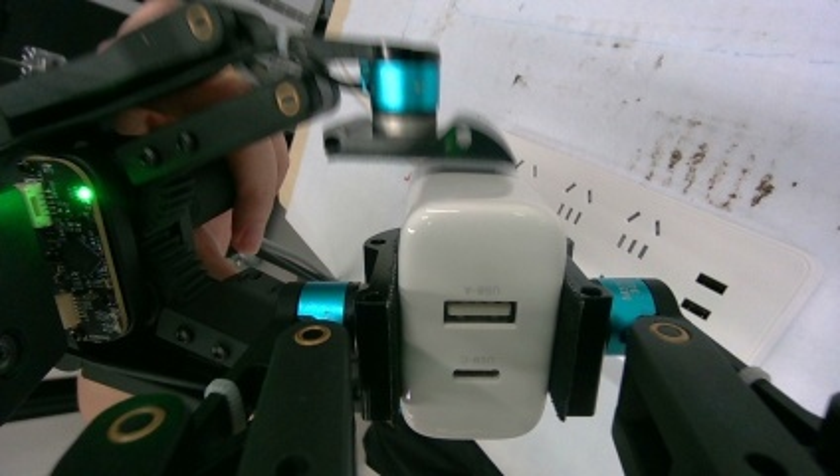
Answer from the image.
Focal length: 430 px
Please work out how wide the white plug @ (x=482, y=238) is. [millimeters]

30 millimeters

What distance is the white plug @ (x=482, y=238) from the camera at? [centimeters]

7.9 centimeters

